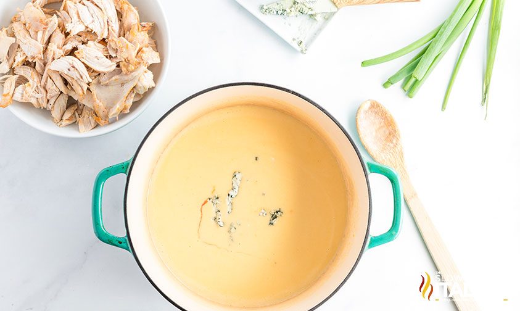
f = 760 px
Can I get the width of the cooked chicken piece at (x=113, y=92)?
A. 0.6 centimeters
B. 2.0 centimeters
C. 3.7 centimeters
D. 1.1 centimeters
C. 3.7 centimeters
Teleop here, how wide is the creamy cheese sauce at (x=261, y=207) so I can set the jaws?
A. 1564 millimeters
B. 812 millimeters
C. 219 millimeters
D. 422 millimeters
C. 219 millimeters
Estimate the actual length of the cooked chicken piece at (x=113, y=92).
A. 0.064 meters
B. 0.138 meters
A. 0.064 meters
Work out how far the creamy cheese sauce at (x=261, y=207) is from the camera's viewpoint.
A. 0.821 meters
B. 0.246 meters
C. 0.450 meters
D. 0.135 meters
A. 0.821 meters
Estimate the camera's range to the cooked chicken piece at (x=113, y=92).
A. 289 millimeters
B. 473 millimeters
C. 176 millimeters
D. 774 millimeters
D. 774 millimeters
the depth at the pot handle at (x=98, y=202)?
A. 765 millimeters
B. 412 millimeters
A. 765 millimeters
